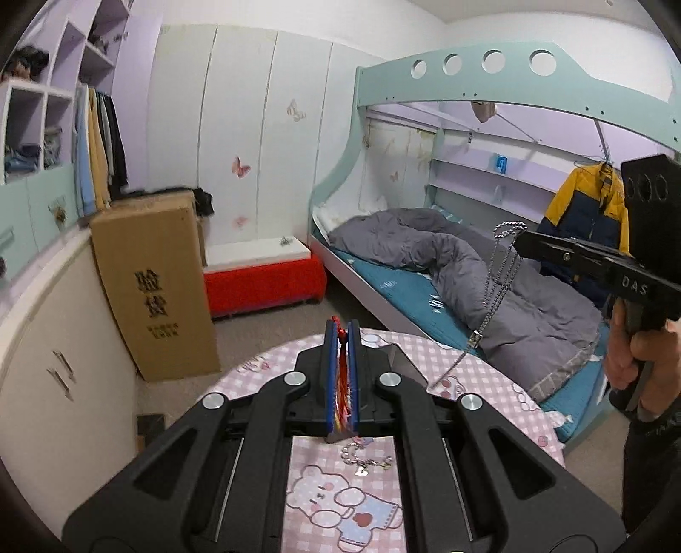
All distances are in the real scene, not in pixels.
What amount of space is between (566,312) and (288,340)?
1445mm

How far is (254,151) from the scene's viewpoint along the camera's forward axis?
147.7 centimetres

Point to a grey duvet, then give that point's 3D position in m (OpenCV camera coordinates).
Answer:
(446, 255), at (0.514, -0.037, 1.232)

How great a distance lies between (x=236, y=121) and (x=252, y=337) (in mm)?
1290

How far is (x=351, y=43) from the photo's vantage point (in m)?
1.414

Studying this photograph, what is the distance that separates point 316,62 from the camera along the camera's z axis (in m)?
1.379

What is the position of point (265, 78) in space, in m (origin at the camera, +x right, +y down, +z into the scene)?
(-0.476, -1.143, 1.290)

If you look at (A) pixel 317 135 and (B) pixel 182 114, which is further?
(A) pixel 317 135

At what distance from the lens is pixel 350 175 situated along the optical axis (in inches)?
73.85

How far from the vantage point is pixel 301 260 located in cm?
157.7

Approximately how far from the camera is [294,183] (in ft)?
5.579

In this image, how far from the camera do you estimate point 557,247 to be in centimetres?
13.2

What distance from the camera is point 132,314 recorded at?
32.23 inches

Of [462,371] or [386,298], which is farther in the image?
[386,298]

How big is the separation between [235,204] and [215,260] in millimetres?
403

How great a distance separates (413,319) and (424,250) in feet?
1.441

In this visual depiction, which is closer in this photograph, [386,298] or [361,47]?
[386,298]

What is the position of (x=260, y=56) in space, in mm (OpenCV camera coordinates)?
(-510, -1283, 1197)
